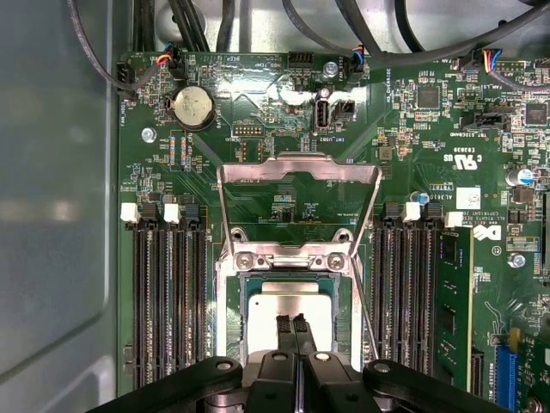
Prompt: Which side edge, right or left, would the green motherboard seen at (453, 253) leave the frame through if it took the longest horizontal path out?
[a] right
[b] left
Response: [b] left

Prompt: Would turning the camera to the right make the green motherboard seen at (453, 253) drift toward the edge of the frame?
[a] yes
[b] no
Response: [b] no

